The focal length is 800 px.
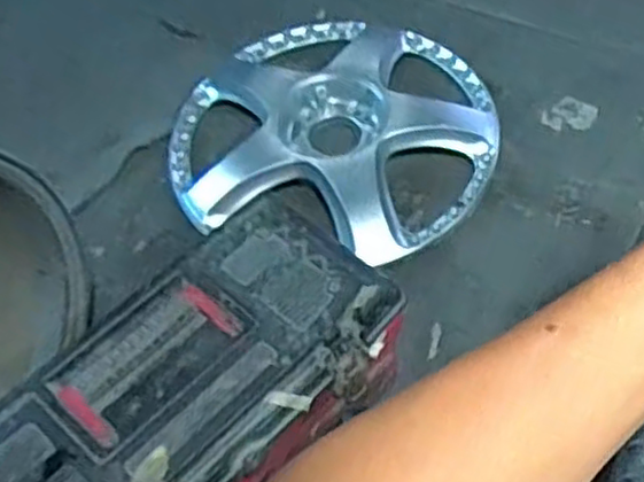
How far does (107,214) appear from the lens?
1.14 metres

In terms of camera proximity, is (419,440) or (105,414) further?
(105,414)

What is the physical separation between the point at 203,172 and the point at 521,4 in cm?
58.9

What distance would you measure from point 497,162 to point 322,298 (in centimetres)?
42.4

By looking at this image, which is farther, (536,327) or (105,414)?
(105,414)

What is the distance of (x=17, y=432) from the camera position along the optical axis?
0.73 meters

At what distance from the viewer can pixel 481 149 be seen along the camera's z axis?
3.509 feet

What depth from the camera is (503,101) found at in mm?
1129

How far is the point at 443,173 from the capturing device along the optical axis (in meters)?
1.08

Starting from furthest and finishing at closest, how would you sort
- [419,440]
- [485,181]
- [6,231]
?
[485,181] → [6,231] → [419,440]

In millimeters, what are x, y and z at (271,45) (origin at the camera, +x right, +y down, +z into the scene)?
(-70, -289, 1244)

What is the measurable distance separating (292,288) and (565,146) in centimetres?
52.1

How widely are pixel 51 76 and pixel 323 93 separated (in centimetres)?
42.0

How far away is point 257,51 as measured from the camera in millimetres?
1238

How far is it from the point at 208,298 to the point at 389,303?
17.1 centimetres

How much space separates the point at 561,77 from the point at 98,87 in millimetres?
670

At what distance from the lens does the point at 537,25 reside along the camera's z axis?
4.086 ft

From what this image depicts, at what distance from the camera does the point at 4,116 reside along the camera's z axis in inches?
47.82

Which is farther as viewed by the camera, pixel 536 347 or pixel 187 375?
pixel 187 375

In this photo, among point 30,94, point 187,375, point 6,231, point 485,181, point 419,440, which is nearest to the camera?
point 419,440

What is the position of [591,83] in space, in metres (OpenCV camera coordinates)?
(0.394, -0.232, 1.149)

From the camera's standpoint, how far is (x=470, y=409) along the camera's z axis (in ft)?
0.92

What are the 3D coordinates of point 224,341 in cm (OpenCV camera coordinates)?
(-8.6, 9.2, 74.7)
